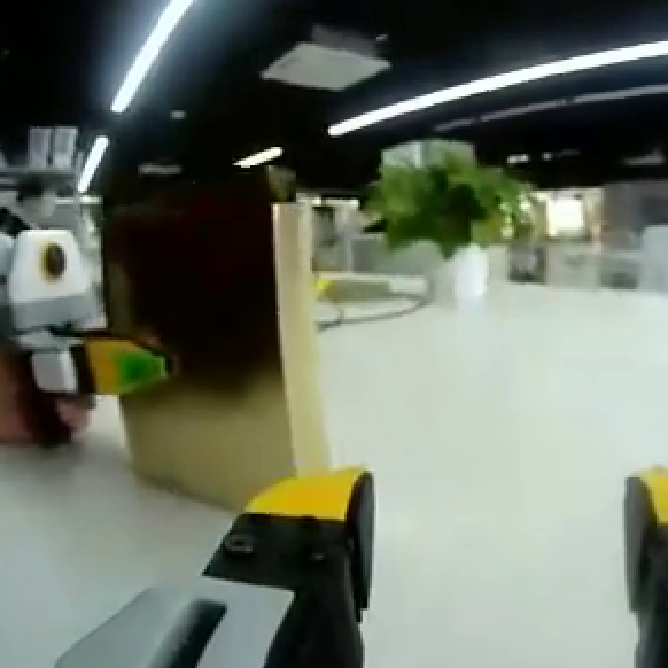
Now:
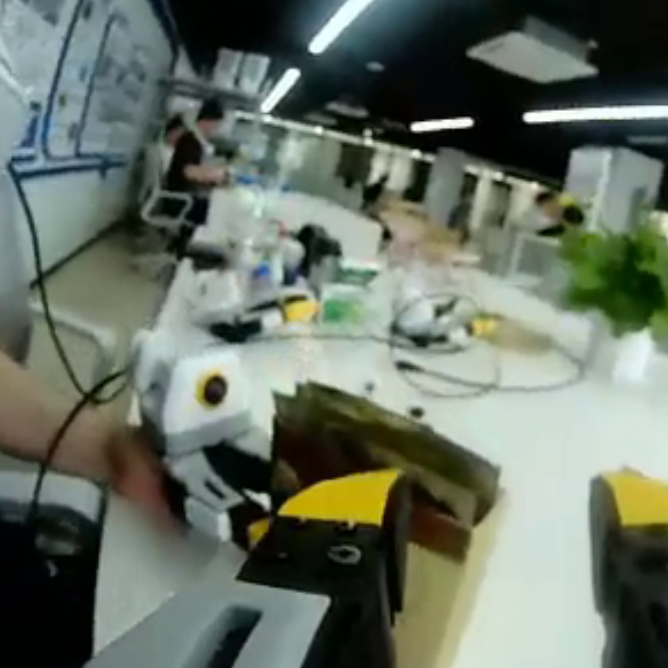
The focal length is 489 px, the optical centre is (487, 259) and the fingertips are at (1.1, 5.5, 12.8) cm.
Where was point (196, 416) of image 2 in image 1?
[39, 288]
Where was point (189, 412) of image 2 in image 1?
[33, 280]
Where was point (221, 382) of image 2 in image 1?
[59, 252]
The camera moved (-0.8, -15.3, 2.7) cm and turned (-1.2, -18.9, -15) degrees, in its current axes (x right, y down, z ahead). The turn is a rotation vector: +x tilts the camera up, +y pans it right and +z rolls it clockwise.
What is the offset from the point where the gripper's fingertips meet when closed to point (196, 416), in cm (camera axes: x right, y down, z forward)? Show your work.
Match in image 1: (39, 288)
Lens distortion: too large to triangulate
Depth ≈ 26.4 cm
Right of the camera ≈ -19.0 cm
Down from the camera ≈ 10.2 cm
From the fingertips = (right, down, depth) - fingertips = (-19.0, 10.2, 26.4) - (1.1, 5.5, 12.8) = (-20.1, 4.7, 13.6) cm
Would closing now pinch that exact spot? no
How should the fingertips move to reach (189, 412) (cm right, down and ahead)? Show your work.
Match in image 1: (33, 280)
Lens distortion: too large to triangulate
Depth ≈ 26.0 cm
Right of the camera ≈ -19.2 cm
Down from the camera ≈ 9.8 cm
From the fingertips = (right, down, depth) - fingertips = (-19.2, 9.8, 26.0) - (1.1, 5.5, 12.8) = (-20.3, 4.3, 13.2) cm
Would closing now pinch that exact spot? no
